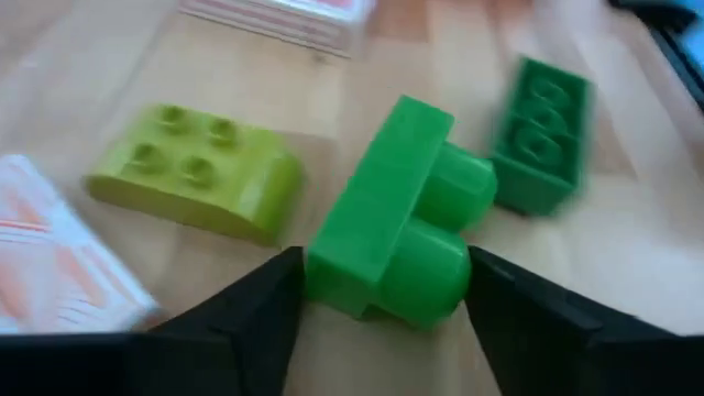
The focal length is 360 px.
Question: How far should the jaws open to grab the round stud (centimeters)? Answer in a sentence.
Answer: My estimate is 2.1 cm.

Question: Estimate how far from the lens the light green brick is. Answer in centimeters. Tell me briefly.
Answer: Somewhere near 10.1 cm.

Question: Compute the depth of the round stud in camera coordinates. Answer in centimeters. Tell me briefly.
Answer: Around 8.9 cm.

